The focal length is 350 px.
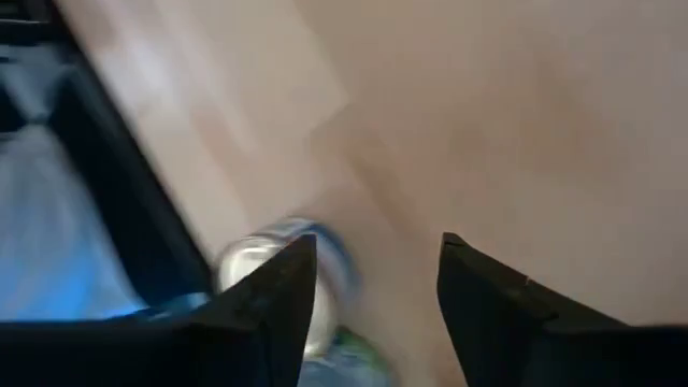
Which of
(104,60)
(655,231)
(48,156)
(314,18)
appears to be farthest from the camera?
(48,156)

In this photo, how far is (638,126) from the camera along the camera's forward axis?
0.481 feet

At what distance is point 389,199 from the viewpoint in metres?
0.208

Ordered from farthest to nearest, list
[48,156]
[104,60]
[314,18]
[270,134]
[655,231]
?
[48,156], [104,60], [270,134], [314,18], [655,231]

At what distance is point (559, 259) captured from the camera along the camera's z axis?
176mm

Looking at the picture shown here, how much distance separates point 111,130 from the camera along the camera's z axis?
0.302m

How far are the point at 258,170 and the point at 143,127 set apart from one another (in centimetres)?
12.0

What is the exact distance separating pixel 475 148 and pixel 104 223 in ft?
1.119

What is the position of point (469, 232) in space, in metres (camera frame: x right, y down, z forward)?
(0.070, 0.022, 0.192)

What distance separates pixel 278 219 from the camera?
250mm

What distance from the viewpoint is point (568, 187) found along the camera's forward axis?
165mm

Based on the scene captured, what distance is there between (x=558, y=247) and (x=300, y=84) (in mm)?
167

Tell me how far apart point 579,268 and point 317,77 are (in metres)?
0.173

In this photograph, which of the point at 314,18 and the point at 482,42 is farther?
the point at 314,18

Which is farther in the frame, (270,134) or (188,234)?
(188,234)

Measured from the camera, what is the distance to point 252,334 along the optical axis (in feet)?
0.185

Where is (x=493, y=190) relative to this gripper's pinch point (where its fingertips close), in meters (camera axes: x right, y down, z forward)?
(0.068, -0.019, 0.071)

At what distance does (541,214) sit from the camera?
0.569 ft

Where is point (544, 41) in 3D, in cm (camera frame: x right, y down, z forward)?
(8.9, -6.7, 15.2)

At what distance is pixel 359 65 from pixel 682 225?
16.7cm

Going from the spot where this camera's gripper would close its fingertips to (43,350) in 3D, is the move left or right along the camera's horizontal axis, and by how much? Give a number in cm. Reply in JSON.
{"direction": "left", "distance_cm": 4.2}

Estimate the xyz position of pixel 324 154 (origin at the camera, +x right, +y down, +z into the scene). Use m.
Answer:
(-0.011, -0.024, 0.218)

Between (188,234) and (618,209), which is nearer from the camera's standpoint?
(618,209)

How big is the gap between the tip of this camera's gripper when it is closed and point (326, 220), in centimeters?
12.5

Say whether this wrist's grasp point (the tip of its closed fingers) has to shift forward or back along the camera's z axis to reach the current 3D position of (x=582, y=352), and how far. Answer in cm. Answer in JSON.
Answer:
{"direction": "back", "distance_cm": 6.0}

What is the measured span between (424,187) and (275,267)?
0.132 meters

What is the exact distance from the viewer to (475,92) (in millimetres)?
171
